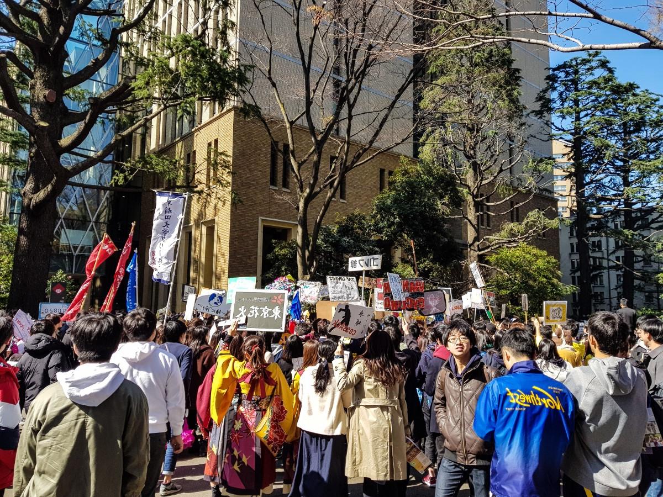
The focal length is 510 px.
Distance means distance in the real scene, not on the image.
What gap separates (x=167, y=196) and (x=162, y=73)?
690cm

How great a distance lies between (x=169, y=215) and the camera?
31.0 feet

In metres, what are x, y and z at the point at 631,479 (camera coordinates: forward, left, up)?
(3.33, -1.94, -1.50)

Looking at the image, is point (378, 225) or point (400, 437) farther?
point (378, 225)

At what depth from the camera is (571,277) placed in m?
55.2

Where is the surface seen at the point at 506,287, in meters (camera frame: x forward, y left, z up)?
(26.48, -9.03, -2.03)

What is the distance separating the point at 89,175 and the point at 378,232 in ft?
58.2

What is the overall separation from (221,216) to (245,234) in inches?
52.2

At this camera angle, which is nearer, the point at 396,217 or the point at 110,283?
the point at 396,217

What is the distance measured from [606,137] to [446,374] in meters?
30.7

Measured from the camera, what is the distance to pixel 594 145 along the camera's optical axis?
29.4m

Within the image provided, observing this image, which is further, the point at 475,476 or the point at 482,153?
the point at 482,153

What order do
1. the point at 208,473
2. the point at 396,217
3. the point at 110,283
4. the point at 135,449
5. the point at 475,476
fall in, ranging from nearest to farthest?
the point at 135,449
the point at 475,476
the point at 208,473
the point at 396,217
the point at 110,283

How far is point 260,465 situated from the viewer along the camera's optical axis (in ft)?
16.2

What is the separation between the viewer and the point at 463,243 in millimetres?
31562

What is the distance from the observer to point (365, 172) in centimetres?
2612

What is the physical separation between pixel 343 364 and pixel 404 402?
68 centimetres

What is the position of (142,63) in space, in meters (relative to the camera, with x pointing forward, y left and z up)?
(16.61, 6.11, 5.97)

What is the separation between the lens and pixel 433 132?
23.0m

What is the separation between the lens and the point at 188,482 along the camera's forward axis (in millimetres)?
6180

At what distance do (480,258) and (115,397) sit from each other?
25.2 meters

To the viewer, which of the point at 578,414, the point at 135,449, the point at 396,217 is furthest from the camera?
the point at 396,217

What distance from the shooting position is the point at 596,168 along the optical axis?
1219 inches
